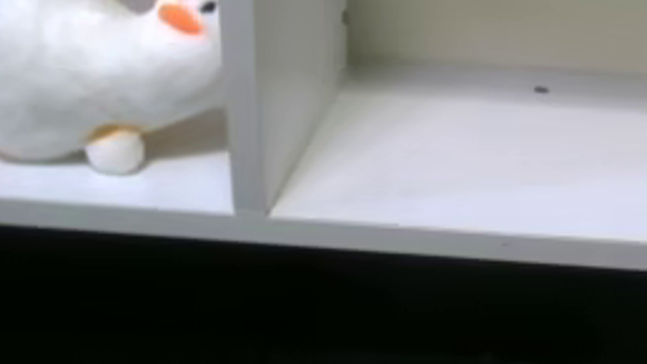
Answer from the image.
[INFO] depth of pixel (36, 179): 35.2 cm.
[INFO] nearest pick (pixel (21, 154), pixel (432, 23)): Pixel (21, 154).
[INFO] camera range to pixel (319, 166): 35.8 cm.
